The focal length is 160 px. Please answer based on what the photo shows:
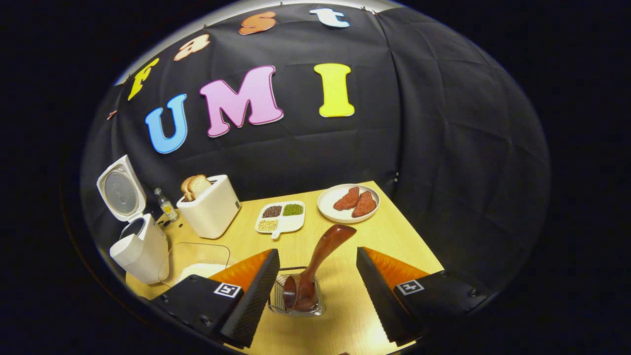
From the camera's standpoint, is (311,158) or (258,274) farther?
(311,158)

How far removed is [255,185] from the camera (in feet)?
2.317

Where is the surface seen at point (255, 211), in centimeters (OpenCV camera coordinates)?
(-22.8, 12.7, 54.7)

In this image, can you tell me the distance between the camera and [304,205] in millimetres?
521

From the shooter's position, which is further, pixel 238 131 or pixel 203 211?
pixel 238 131

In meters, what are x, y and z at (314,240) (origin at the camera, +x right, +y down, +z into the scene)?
(-0.005, 0.174, 0.380)

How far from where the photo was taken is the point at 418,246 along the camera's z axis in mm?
285

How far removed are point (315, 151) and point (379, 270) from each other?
64.4 centimetres

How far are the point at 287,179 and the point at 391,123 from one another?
615mm

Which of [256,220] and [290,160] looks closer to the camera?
[256,220]

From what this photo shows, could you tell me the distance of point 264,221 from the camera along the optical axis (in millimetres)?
470

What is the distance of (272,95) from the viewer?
54.5cm

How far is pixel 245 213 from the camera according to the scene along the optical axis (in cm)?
54.2

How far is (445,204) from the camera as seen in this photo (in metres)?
0.544

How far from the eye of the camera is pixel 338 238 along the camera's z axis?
16.1 cm

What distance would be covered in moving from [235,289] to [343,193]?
51.9cm

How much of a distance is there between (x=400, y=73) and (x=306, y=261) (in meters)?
1.002
